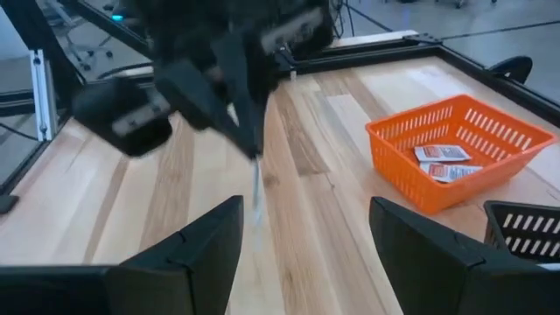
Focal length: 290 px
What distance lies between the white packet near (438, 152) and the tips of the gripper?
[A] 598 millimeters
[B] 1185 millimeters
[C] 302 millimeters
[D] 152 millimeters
[C] 302 millimeters
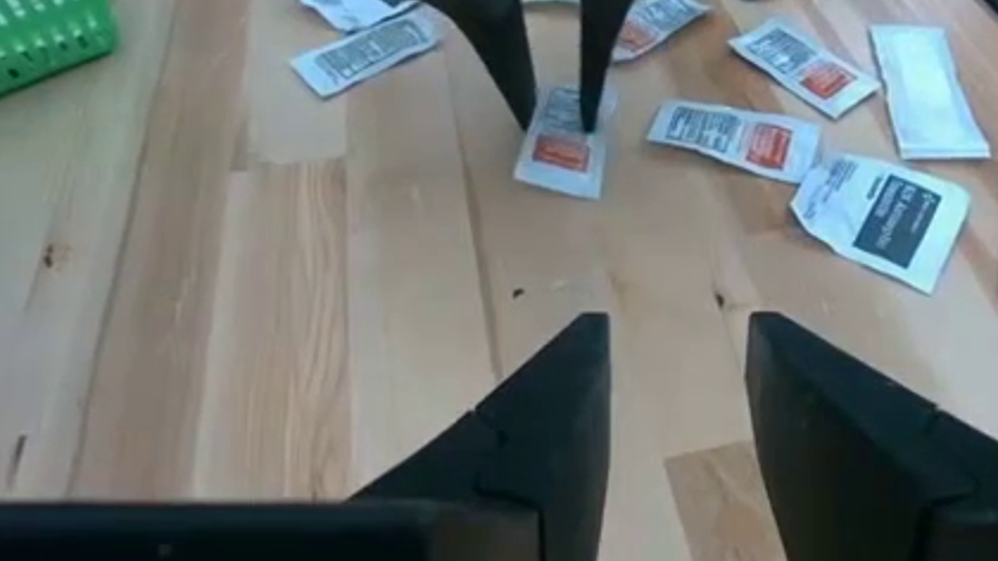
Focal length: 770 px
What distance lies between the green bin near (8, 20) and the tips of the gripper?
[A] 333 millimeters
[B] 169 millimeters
[A] 333 millimeters
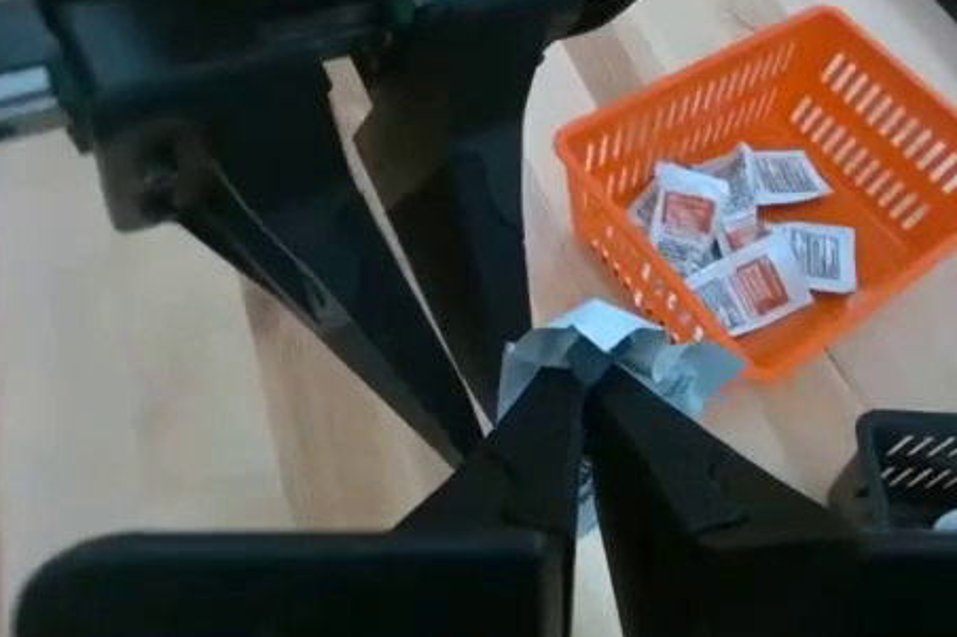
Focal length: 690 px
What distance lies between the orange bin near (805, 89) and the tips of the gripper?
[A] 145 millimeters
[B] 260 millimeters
[B] 260 millimeters
